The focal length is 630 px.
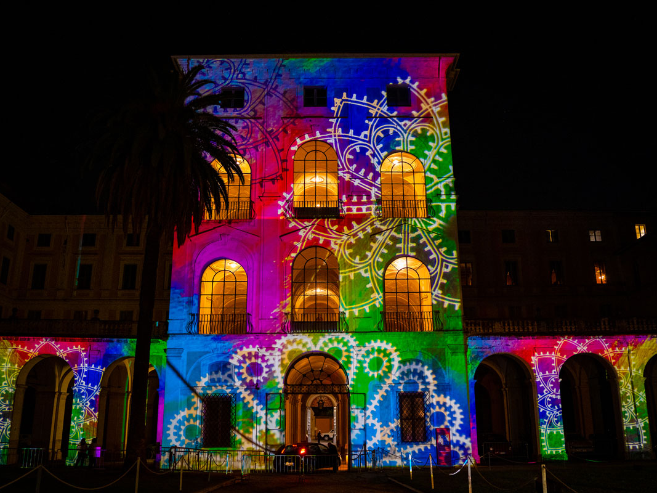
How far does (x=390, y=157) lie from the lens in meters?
33.6

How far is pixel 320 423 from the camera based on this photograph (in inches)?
2506

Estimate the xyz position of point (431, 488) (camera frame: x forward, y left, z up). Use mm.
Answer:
(20176, -3337, -7795)

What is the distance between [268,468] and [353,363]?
20.3 feet

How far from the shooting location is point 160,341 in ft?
106

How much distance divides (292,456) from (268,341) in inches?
223

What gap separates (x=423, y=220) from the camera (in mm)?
32264

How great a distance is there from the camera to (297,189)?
3366 centimetres

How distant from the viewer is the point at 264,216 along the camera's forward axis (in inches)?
1268

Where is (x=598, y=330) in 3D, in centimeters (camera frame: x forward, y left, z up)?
(3205, -1386, -431)

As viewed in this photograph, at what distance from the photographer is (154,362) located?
3228 cm

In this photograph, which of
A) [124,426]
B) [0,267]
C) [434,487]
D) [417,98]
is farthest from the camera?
[0,267]

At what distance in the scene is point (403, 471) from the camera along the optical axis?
27.7 m

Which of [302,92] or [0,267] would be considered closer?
[302,92]

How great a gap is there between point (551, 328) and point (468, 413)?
671 cm

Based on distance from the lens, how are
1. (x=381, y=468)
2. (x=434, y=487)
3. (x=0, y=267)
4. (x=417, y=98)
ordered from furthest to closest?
(x=0, y=267) > (x=417, y=98) > (x=381, y=468) > (x=434, y=487)

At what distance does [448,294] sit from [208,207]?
1254 cm

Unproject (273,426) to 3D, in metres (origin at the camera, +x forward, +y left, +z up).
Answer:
(29.48, 2.61, -8.45)

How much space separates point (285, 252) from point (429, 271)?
24.2ft

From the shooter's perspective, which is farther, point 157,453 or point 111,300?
point 111,300

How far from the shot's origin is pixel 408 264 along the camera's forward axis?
1274 inches

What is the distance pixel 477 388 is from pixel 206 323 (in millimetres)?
26262
